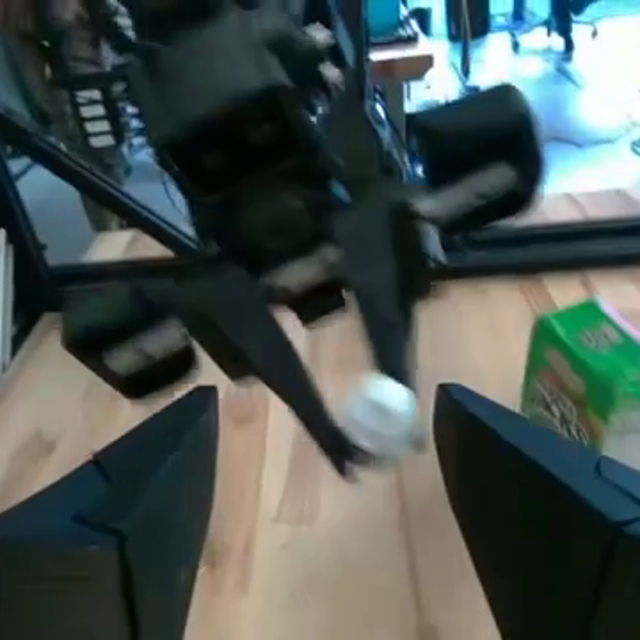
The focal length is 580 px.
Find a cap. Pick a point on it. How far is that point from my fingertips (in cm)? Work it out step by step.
Where the fingertips would meet: at (341, 415), depth ≈ 10.9 cm
Cap: at (386, 413), depth ≈ 15.4 cm
Ahead = object depth − fingertip depth = 15.4 − 10.9 = 4.5 cm
Right of the fingertips ≈ 1.6 cm
Down from the fingertips ≈ 0.7 cm
Straight-line distance = √(ahead² + right² + down²) = √(4.5² + 1.6² + 0.7²) = 4.8 cm
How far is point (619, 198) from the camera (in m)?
0.669
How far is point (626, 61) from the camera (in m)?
3.593
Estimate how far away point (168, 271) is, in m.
0.659
